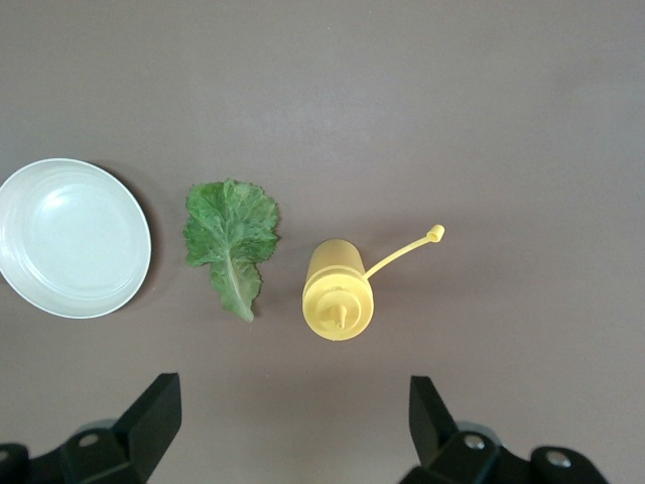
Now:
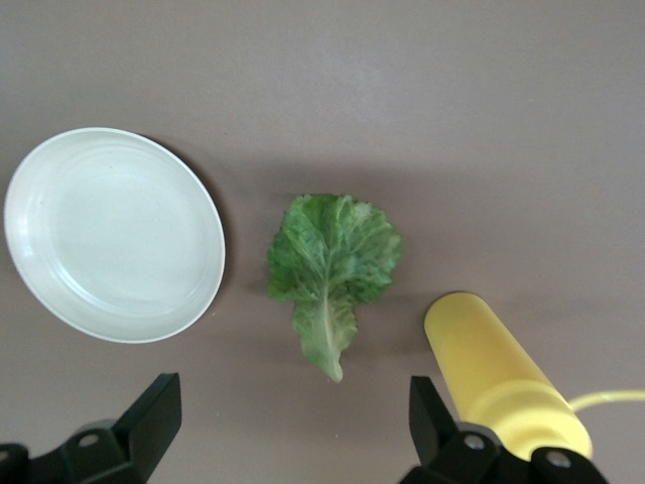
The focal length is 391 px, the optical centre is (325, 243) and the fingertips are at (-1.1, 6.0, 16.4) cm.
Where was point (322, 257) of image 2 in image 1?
[220, 227]
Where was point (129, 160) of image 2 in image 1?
[74, 180]
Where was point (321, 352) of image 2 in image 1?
[234, 300]
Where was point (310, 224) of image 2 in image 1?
[208, 204]
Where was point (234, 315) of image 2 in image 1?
[168, 286]
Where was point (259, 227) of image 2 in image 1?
[176, 215]
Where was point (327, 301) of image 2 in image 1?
[230, 260]
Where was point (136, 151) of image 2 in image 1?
[78, 173]
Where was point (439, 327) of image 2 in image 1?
[317, 264]
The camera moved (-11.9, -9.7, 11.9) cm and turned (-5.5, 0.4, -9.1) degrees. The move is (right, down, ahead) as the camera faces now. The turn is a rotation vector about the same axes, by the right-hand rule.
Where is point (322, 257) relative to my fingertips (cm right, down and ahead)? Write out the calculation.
Match in image 1: (220, 227)
Lens distortion: small
Without the rotation = (220, 227) rotated by (5.5, -0.4, 9.1) degrees = (223, 172)
Disparity in x = 223 − 322 = -99 px
Pixels from centre = 223 − 325 = -102 px
Depth = (focal length × move right − pixels from centre × move ahead) / disparity = (391 × (-11.9) − (-102) × 11.9) / (-99) = (-4652.9 − (-1213.8)) / (-99) = -3439.1 / (-99) = 34.7 cm
Right of the camera = (x − centre x) × depth / focal length = (322 − 325) × 34.7 / 391 = -0.3 cm
Down from the camera = (y − centre y) × depth / focal length = (257 − 243) × 34.7 / 391 = 1.2 cm
From the fingertips = (right, down, depth) − fingertips = (-0.3, 1.2, 34.7) − (-1.1, 6.0, 16.4) = (0.8, -4.8, 18.3) cm
If I closed now, would that point be between the fingertips? no
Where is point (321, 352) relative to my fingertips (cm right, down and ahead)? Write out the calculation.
Match in image 1: (234, 300)
Lens distortion: small
Without the rotation = (234, 300) rotated by (5.5, -0.4, 9.1) degrees = (227, 247)
Disparity in y = 247 − 352 = -105 px
Pixels from centre = 247 − 243 = 4 px
Depth = (focal length × move down − pixels from centre × move ahead) / disparity = (391 × (-9.7) − 4 × 11.9) / (-105) = (-3792.7 − 47.6) / (-105) = -3840.3 / (-105) = 36.6 cm
Right of the camera = (x − centre x) × depth / focal length = (321 − 325) × 36.6 / 391 = -0.4 cm
Down from the camera = (y − centre y) × depth / focal length = (352 − 243) × 36.6 / 391 = 10.2 cm
From the fingertips = (right, down, depth) − fingertips = (-0.4, 10.2, 36.6) − (-1.1, 6.0, 16.4) = (0.7, 4.2, 20.2) cm
If I closed now, would that point be between the fingertips? no
